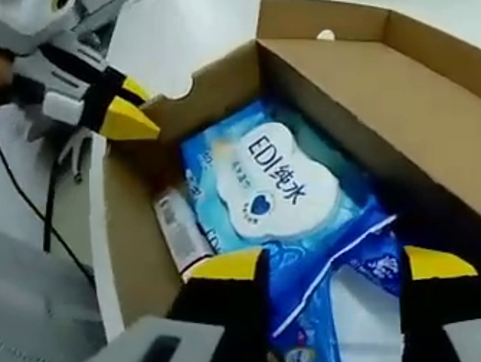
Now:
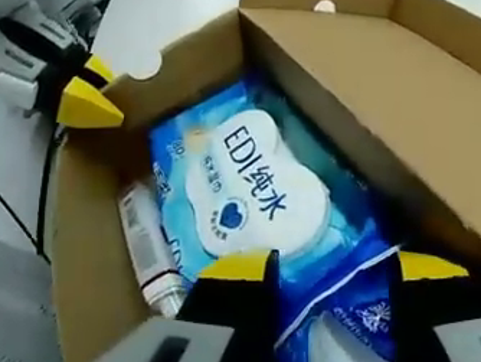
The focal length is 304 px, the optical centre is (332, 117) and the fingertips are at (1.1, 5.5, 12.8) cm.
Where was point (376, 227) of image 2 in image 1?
[377, 201]
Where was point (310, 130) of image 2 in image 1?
[320, 136]
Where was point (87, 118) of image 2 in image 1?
[128, 132]
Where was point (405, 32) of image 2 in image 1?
[395, 54]
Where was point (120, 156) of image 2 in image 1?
[152, 167]
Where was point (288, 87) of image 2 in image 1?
[302, 103]
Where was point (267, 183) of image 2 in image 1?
[288, 178]
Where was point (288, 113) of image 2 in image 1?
[302, 123]
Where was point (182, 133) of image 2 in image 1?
[210, 144]
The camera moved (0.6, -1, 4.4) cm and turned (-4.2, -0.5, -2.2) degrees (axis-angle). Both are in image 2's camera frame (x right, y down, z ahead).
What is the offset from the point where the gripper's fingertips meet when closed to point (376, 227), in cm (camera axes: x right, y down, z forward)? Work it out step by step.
In image 1: (377, 201)
Lens distortion: small
Corrected for the turn = (377, 201) rotated by (4.2, 0.5, 2.2) degrees = (376, 179)
Parallax in y = 179 − 227 = -48 px
Pixels from centre = 179 − 117 = 62 px
Depth = (focal length × move down − pixels from centre × move ahead) ÷ parallax = (304 × (-1) − 62 × 4.4) ÷ (-48) = (-304 − 272.8) ÷ (-48) = -576.8 ÷ (-48) = 12.0 cm
Right of the camera ≈ 1.9 cm
Down from the camera ≈ 4.6 cm
Offset = (right, down, depth) − fingertips = (1.9, 4.6, 12.0) − (1.1, 5.5, 12.8) = (0.8, -0.9, -0.8) cm
Between the fingers? yes
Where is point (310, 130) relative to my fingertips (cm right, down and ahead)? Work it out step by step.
In image 1: (320, 136)
Lens distortion: small
Corrected for the turn = (320, 136) rotated by (4.2, 0.5, 2.2) degrees = (322, 113)
Parallax in y = 113 − 130 = -17 px
Pixels from centre = 113 − 117 = -4 px
Depth = (focal length × move down − pixels from centre × move ahead) ÷ parallax = (304 × (-1) − (-4) × 4.4) ÷ (-17) = (-304 − (-17.6)) ÷ (-17) = -286.4 ÷ (-17) = 16.8 cm
Right of the camera = (x − centre x) × depth ÷ focal length = (310 − 332) × 16.8 ÷ 304 = -1.2 cm
Down from the camera = (y − centre y) × depth ÷ focal length = (130 − 117) × 16.8 ÷ 304 = 0.7 cm
Offset = (right, down, depth) − fingertips = (-1.2, 0.7, 16.8) − (1.1, 5.5, 12.8) = (-2.3, -4.8, 4.0) cm
Between the fingers? no
